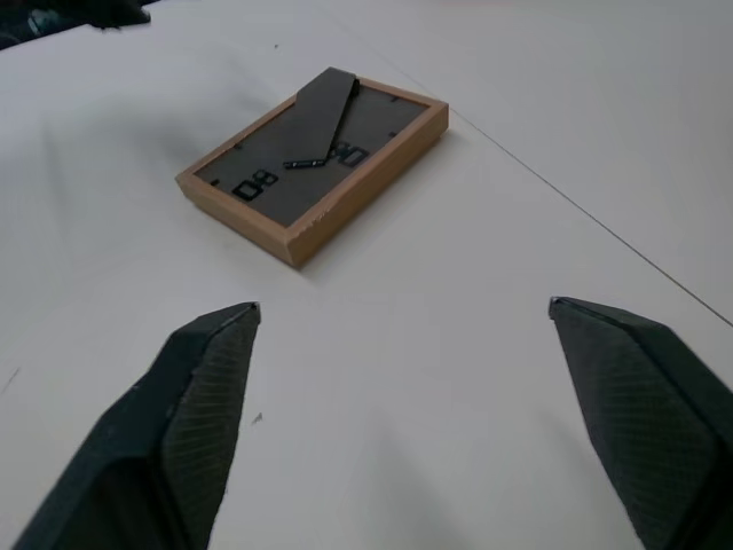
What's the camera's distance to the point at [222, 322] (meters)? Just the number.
0.083

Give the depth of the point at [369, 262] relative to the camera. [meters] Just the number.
0.269

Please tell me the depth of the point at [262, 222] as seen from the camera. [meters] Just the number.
0.265

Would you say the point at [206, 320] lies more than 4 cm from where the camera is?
yes

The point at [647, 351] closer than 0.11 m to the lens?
yes

